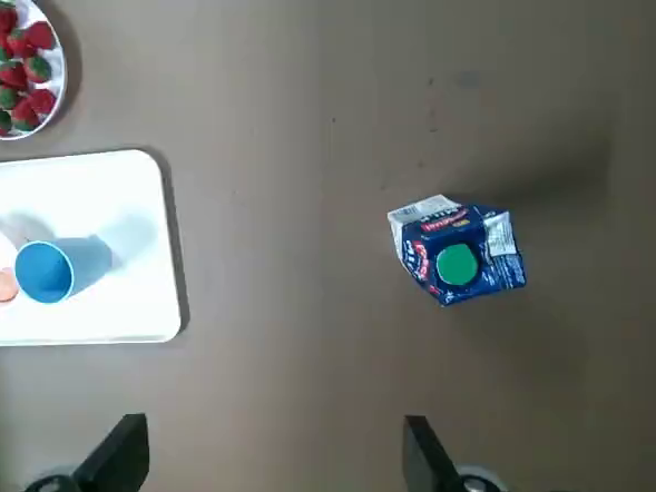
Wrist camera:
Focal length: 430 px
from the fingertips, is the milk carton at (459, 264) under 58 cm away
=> yes
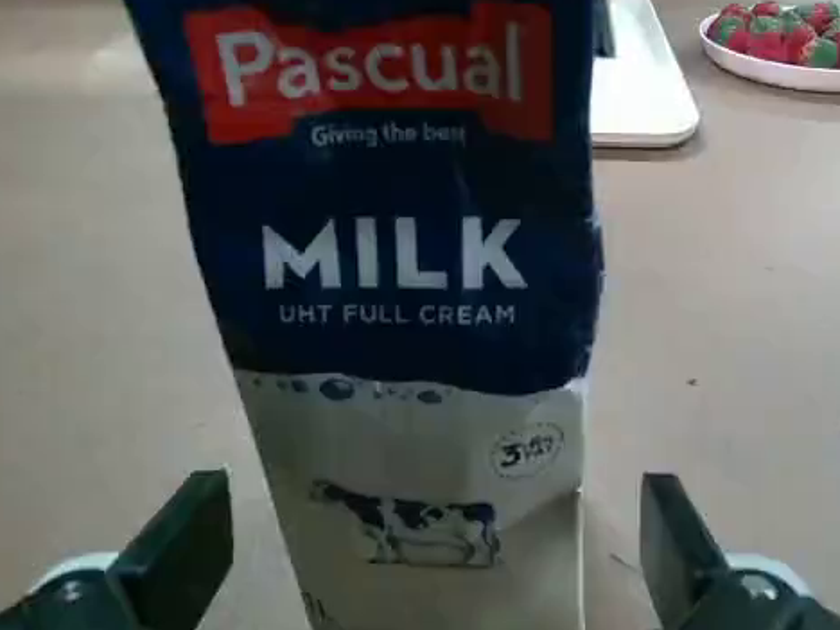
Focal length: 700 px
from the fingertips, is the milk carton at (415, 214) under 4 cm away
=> no
